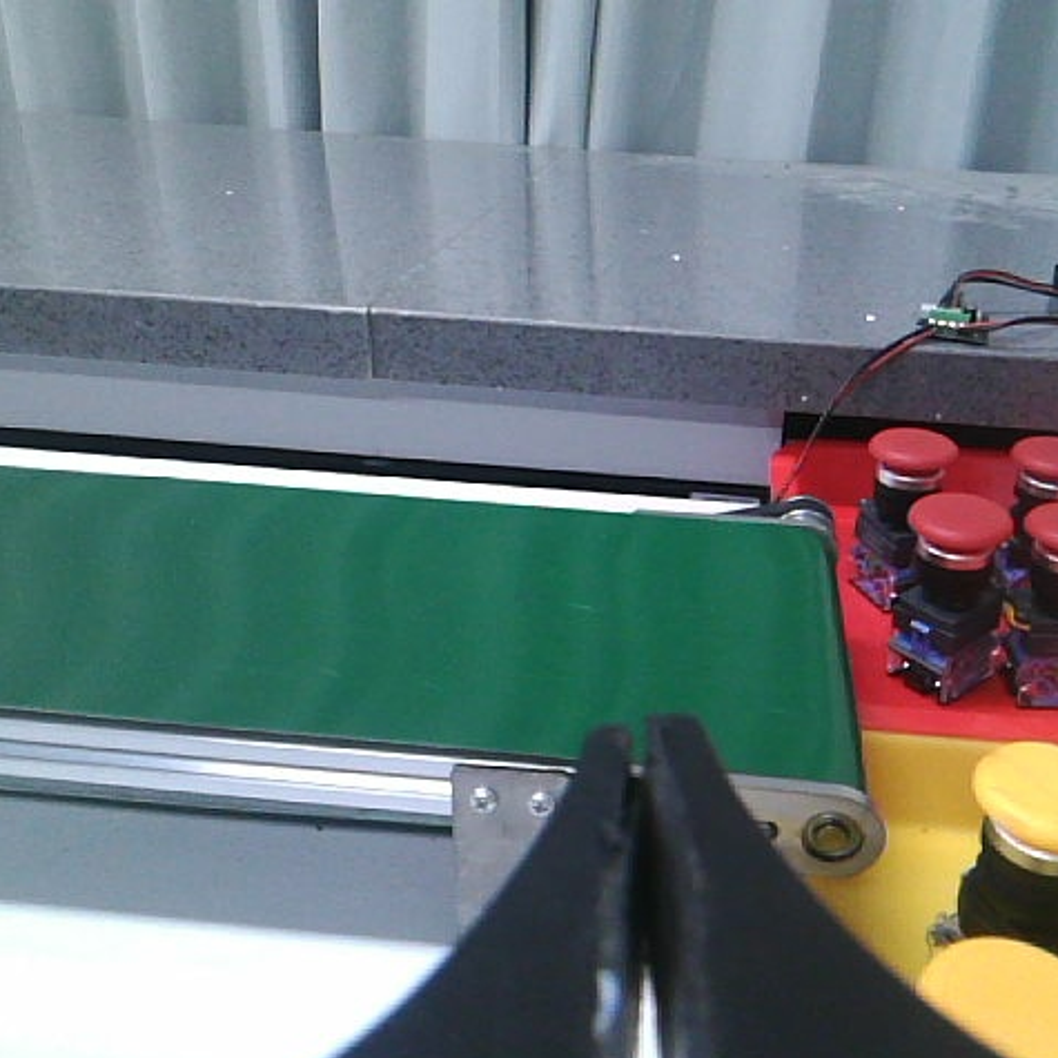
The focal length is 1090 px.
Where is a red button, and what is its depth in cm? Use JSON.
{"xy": [967, 524], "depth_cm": 40.7}
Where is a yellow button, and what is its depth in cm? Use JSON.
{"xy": [1036, 789], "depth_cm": 27.7}
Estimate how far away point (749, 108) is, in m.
1.116
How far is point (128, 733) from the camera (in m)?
0.300
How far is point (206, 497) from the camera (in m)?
0.425
